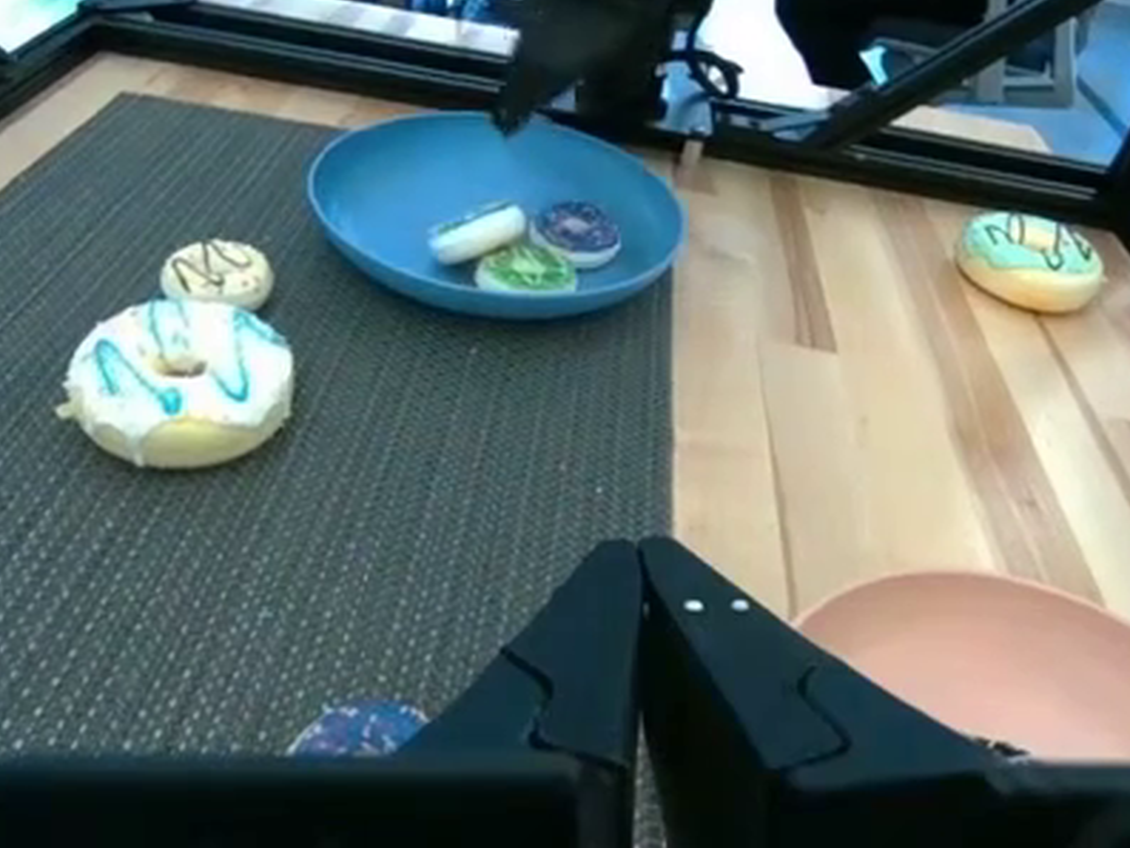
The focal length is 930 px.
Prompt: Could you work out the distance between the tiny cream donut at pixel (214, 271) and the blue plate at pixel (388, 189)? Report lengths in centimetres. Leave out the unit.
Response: 13.9

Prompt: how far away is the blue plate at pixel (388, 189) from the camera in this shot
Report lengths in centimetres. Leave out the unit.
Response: 53.1

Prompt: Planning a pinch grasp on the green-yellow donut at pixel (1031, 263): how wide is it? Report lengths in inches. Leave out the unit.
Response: 3.5

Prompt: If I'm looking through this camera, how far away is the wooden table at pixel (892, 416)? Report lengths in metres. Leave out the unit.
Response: 0.451

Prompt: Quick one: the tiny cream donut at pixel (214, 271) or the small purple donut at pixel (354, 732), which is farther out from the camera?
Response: tiny cream donut

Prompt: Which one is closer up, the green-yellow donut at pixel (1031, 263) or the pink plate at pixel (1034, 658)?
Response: pink plate

